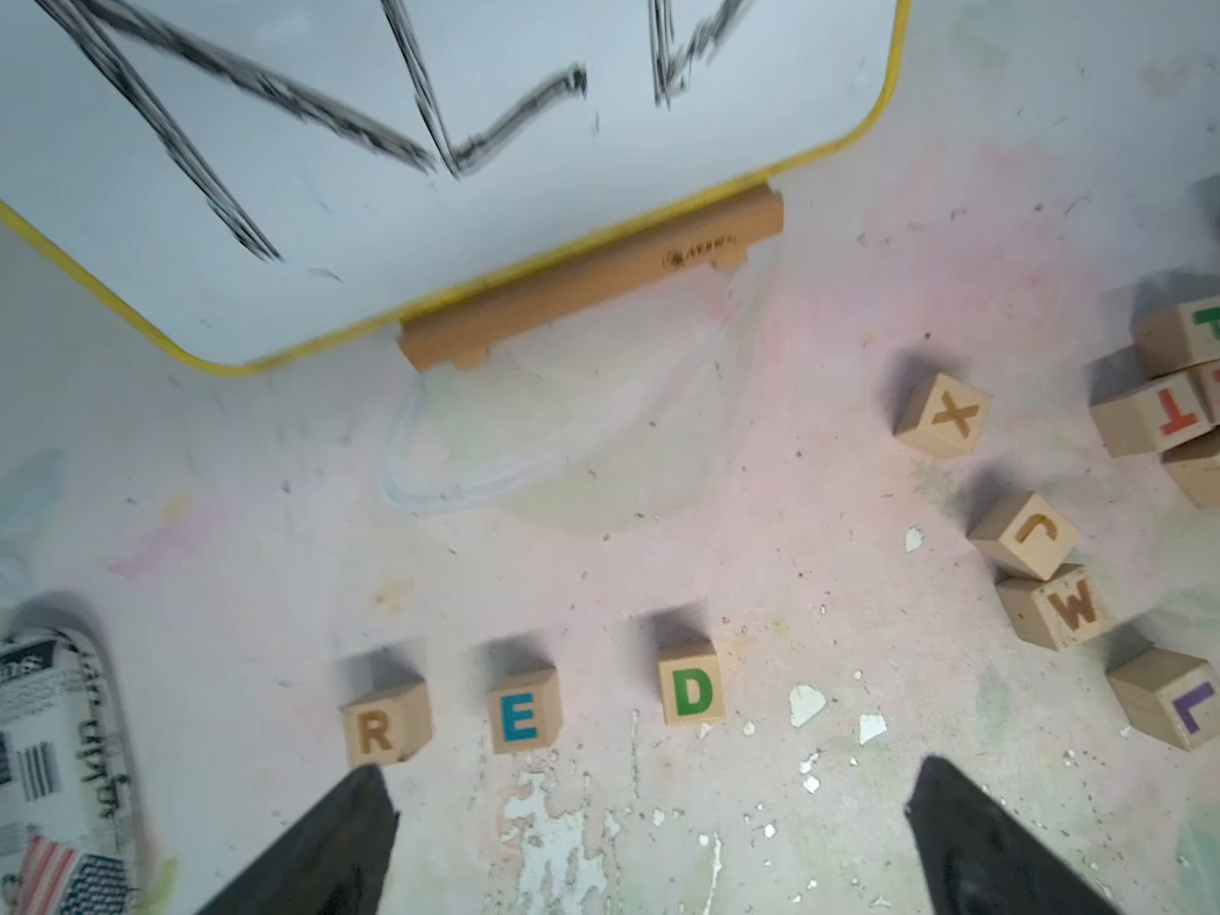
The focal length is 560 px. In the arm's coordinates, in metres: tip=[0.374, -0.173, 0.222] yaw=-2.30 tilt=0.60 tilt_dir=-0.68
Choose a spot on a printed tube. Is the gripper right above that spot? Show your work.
Printed tube: pixel (42, 769)
Where the gripper would land: (662, 605)
Gap right in the image ≈ -0.305 m
Gap up in the image ≈ -0.071 m
Image right, in the arm's axes = (cos(yaw), sin(yaw)) = (cos(-2.30), sin(-2.30)) = (-0.666, -0.746)
Image up, in the arm's axes = (-sin(yaw), cos(yaw)) = (0.746, -0.666)
Move = gap right × image right + gap up × image up = -0.305 × (-0.666, -0.746) + (-0.071) × (0.746, -0.666) = (0.150, 0.275) m
New position = tip + move = (0.374, -0.173) + (0.150, 0.275) = (0.524, 0.102) m
Length of the move = √(0.150² + 0.275²) = 0.313 m
Lined up (within 0.02 m)? 0.313 ≥ 0.02, so no
